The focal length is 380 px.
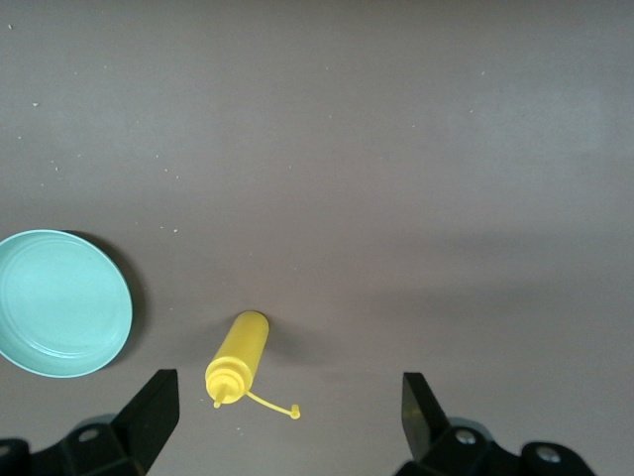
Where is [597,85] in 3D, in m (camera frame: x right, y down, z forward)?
(0.339, -0.188, 0.463)

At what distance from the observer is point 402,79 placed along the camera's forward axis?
1.509ft

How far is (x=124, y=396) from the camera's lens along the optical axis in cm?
53.7

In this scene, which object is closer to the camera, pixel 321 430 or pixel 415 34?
pixel 415 34

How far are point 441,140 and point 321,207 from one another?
17.0 cm

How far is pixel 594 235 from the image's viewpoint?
497 mm

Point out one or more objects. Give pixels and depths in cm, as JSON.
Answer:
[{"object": "yellow bottle", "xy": [238, 359], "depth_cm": 38.5}]

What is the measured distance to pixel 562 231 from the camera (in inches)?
19.52

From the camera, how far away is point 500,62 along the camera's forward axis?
45.7cm

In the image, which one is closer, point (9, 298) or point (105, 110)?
point (105, 110)

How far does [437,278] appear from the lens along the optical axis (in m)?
0.505

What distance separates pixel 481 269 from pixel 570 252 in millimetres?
119

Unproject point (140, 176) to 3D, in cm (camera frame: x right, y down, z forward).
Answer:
(-22.5, -8.0, 47.8)

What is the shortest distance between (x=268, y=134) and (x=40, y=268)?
0.345 m

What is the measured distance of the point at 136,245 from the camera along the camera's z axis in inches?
19.50

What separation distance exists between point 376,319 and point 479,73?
0.334m

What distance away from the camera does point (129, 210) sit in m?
0.487
